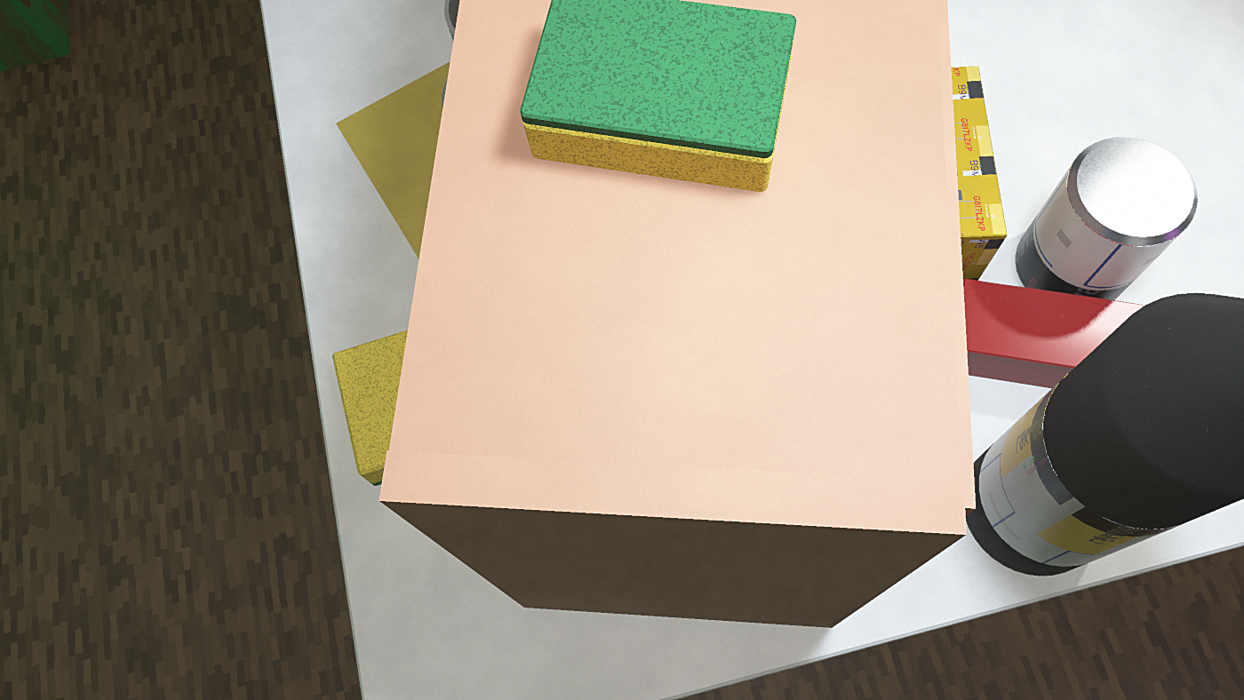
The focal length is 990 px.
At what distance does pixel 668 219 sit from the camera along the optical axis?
0.362 m

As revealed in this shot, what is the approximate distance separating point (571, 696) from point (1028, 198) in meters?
0.464

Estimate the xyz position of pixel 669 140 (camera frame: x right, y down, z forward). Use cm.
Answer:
(1.6, -7.2, 34.2)

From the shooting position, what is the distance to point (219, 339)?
5.261ft

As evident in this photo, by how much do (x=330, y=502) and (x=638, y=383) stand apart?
4.126ft

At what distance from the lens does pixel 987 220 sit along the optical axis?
1.998 ft

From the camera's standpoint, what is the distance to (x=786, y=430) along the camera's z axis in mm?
331

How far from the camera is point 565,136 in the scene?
353mm

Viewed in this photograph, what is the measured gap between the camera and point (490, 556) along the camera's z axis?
43.0 cm

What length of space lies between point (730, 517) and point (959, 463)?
0.252 feet

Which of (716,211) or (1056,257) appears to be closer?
(716,211)

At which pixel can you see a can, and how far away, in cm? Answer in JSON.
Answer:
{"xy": [1107, 219], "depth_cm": 57.7}

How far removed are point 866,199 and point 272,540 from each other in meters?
1.321

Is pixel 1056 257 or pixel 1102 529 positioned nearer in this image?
pixel 1102 529

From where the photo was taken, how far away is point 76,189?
5.654ft

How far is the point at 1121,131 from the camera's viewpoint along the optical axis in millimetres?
721

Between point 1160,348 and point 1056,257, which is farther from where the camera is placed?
point 1056,257

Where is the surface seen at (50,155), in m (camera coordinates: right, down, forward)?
(-1.012, -0.345, 1.753)
